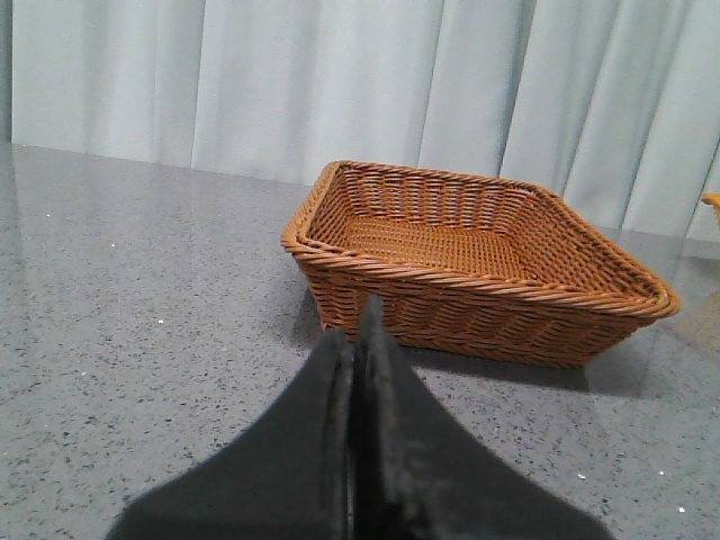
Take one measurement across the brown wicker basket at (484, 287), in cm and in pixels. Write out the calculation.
True size: about 23.9 cm
Edge pixels: (281, 237), (678, 295)
Size in the image = sqrt((678 - 281)^2 + (295 - 237)^2) = 401 px
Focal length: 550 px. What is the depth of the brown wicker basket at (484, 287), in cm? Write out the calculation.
Distance from the camera = focal length * true size / size in the image = 550 * 23.9 / 401 = 32.8 cm
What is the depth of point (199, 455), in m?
0.243
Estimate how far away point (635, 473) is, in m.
0.271
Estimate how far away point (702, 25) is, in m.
0.714
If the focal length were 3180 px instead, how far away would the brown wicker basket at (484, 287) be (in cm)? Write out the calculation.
Distance from the camera = focal length * true size / size in the image = 3180 * 23.9 / 401 = 189.5 cm
